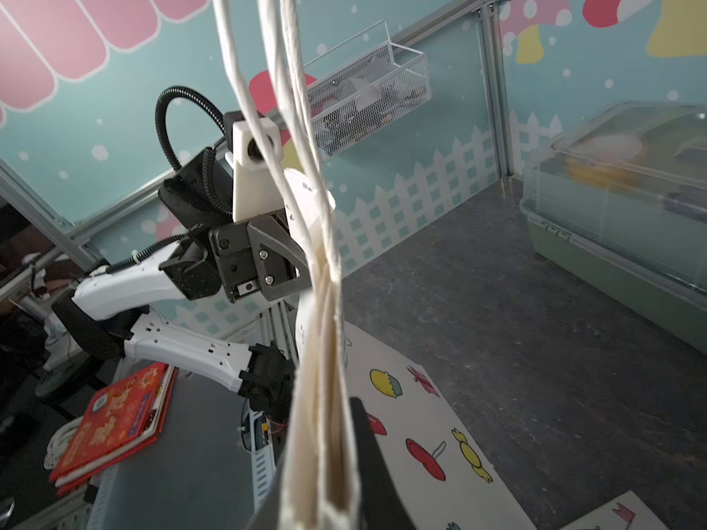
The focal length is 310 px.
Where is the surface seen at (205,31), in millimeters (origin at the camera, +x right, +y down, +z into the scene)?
(-278, -409, 540)

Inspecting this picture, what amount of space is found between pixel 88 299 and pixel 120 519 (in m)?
0.462

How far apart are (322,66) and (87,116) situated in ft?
1.529

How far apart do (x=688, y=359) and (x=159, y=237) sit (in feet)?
3.067

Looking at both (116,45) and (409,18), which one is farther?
(409,18)

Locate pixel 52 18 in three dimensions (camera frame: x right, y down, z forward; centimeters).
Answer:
(-50.3, -38.4, 45.8)

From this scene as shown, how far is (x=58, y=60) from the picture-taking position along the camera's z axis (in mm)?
483

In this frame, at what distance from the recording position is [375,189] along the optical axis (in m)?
0.815

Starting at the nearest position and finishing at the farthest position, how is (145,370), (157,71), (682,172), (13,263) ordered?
(682,172) < (157,71) < (13,263) < (145,370)

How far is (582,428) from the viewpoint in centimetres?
43.8

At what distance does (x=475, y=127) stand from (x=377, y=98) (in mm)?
388

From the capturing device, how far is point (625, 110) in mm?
513

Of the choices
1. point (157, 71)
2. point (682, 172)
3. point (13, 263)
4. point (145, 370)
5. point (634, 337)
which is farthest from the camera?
point (145, 370)

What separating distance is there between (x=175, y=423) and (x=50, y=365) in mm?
759

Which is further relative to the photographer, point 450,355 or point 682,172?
point 450,355

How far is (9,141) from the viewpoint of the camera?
0.506 m

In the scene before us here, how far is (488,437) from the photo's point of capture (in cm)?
46.9

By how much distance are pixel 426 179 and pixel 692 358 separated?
1.914ft

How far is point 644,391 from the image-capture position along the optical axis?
442mm

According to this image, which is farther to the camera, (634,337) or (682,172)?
(634,337)

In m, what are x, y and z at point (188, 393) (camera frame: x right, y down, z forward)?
(-0.415, 0.300, 0.750)

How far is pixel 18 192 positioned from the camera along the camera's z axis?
530 mm

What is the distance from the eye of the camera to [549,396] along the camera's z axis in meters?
0.477
